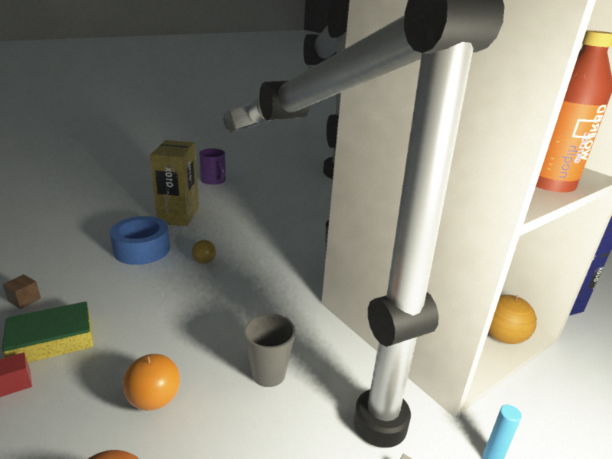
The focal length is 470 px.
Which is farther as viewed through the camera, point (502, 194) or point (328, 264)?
point (328, 264)

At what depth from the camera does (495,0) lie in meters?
0.361

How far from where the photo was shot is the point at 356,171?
655 mm

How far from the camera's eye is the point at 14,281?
2.513ft

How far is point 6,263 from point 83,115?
972 millimetres

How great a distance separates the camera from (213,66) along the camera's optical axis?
2.597 metres

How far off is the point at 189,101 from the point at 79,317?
4.632 ft

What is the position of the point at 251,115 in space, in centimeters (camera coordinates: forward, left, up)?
(77.2, 9.1, 18.8)

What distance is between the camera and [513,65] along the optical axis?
437mm

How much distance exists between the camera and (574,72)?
1.700ft

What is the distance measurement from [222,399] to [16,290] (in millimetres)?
393

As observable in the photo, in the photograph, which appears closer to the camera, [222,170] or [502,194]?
[502,194]

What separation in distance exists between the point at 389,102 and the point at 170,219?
24.17 inches

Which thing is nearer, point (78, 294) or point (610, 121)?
point (610, 121)

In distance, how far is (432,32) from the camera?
0.360 metres

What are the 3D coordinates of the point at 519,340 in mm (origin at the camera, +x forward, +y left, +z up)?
(704, -323, -167)

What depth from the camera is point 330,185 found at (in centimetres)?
126.5
